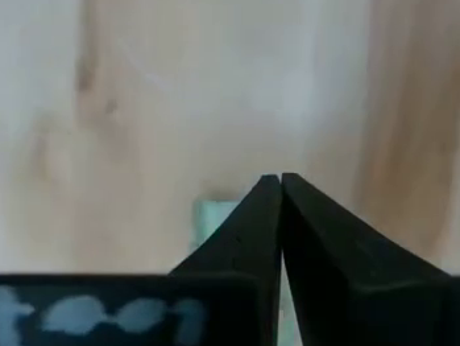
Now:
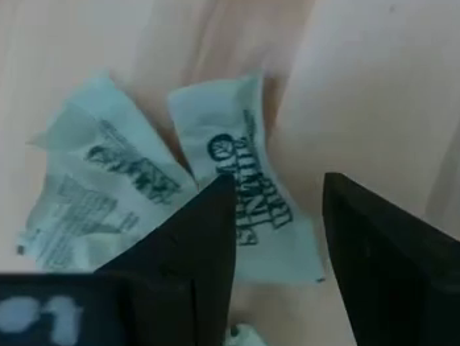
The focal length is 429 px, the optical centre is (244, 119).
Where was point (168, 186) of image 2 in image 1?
out of view
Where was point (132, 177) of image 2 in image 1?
out of view
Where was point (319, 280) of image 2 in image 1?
out of view
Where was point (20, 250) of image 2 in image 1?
out of view
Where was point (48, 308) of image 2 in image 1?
on the gripper
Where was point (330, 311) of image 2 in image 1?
out of view
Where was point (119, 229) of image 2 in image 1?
out of view
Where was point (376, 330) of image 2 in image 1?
on the gripper
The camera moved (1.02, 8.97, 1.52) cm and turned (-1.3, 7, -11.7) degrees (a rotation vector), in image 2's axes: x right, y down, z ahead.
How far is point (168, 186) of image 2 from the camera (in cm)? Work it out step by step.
Same point in image 1: out of view, so can't triangulate
Depth by eye ≈ 11.9 cm
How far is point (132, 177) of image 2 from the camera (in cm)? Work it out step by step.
Same point in image 1: out of view, so can't triangulate
Depth by eye ≈ 12.1 cm
